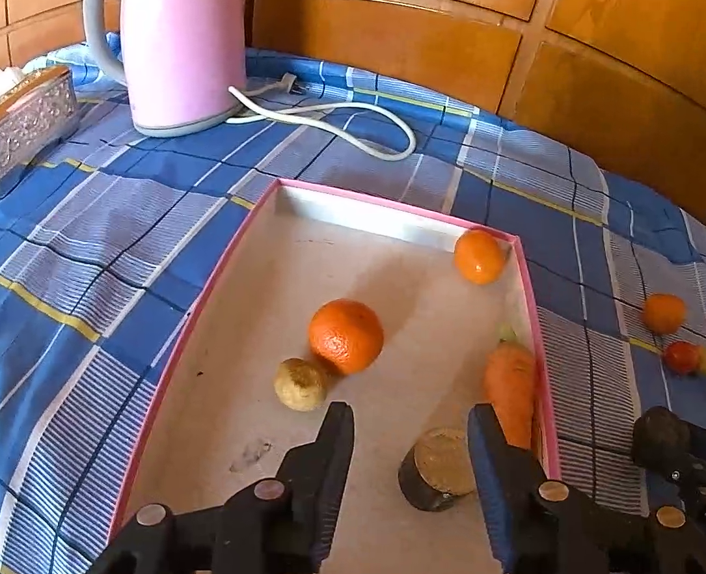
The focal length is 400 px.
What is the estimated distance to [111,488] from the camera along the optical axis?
15.8cm

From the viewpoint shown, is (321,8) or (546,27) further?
(321,8)

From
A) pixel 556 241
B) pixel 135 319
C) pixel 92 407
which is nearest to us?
pixel 92 407

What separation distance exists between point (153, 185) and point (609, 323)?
41.2 centimetres

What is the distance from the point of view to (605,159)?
46.1 centimetres

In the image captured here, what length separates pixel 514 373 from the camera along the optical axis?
0.196 m

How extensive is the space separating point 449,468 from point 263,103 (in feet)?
1.502

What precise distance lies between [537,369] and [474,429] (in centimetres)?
12.4

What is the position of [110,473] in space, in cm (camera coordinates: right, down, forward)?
(-13.0, 9.2, 16.3)

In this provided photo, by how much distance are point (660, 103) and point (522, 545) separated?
1.876 ft

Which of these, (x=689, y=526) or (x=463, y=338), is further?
(x=463, y=338)

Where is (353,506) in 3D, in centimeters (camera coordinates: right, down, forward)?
(-0.2, 10.2, 16.7)

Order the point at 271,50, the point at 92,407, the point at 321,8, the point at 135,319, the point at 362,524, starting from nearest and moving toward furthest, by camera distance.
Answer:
the point at 362,524 < the point at 92,407 < the point at 135,319 < the point at 321,8 < the point at 271,50

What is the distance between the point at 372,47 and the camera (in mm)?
465

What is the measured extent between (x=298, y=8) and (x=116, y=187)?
34.0 cm

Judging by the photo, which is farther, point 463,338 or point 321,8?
point 321,8

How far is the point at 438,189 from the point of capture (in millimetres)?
359

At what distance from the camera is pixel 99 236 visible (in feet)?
0.902

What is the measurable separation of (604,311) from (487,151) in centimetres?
22.5

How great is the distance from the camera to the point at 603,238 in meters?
0.357

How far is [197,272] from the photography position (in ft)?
0.848

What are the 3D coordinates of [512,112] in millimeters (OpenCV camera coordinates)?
(208, -241, 477)

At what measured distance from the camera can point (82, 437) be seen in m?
0.170
